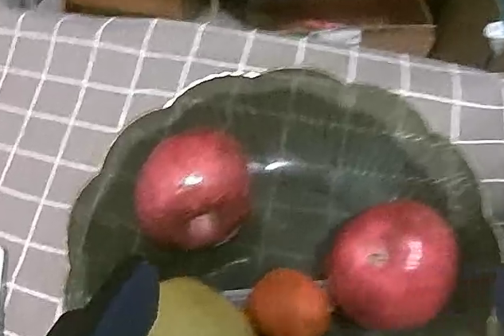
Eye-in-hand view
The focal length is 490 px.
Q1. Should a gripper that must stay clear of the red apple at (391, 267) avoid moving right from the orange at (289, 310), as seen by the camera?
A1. yes

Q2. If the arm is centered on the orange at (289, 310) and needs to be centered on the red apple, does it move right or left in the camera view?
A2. right

